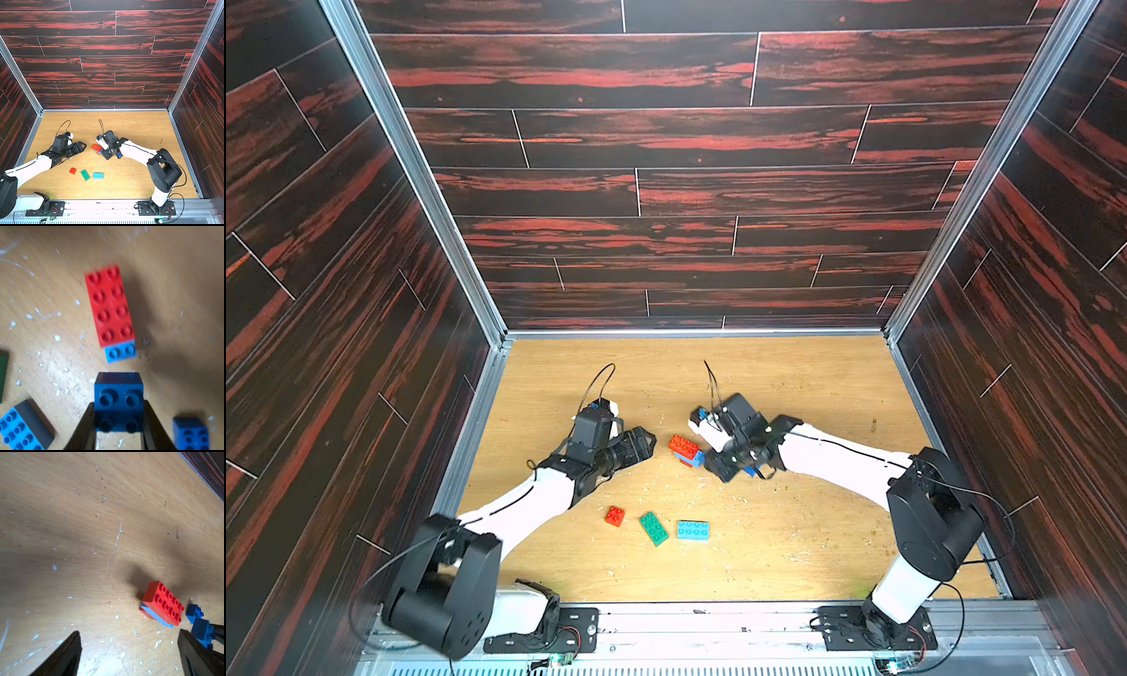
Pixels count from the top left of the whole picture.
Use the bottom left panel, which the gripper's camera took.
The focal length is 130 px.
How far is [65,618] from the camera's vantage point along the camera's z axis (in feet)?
0.520

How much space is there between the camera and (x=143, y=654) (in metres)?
0.207

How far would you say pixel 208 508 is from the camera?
1.406ft

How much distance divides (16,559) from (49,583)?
0.128 feet

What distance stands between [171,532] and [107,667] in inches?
10.89

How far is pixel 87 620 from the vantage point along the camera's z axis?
170 mm

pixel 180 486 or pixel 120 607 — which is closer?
pixel 120 607

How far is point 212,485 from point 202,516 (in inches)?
8.36

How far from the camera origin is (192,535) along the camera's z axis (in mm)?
341

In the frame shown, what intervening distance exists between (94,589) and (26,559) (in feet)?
0.275

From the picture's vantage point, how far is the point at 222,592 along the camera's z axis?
399 millimetres

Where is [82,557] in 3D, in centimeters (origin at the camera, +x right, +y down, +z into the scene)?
(-3.9, -0.8, 17.7)

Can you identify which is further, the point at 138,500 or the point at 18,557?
the point at 138,500

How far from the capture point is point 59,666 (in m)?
0.067

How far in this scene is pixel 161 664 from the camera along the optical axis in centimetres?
22.3

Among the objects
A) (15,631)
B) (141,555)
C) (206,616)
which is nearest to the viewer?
(15,631)

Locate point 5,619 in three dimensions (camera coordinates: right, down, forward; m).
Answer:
(-0.102, 0.050, 0.134)

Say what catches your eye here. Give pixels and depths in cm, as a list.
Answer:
- long red brick (163, 603): 16.2 cm
- dark-blue square brick (202, 632): 17.4 cm
